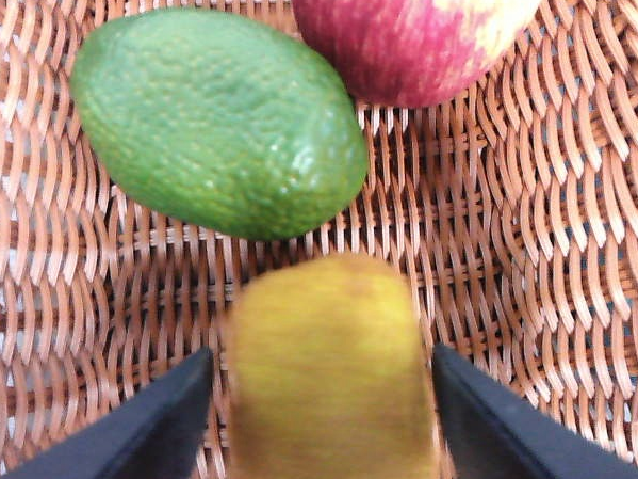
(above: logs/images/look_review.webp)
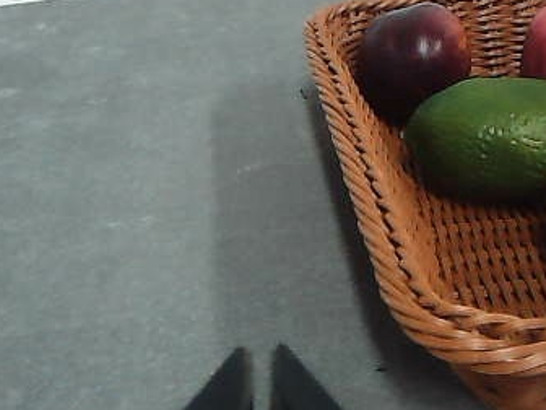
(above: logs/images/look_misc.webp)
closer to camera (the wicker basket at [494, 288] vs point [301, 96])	the wicker basket at [494, 288]
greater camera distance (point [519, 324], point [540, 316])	point [540, 316]
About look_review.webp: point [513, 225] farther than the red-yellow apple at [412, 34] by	41 mm
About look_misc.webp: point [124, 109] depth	484 mm
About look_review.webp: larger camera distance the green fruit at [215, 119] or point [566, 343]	point [566, 343]
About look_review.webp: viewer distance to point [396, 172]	171 mm
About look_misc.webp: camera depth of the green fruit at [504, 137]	305 mm
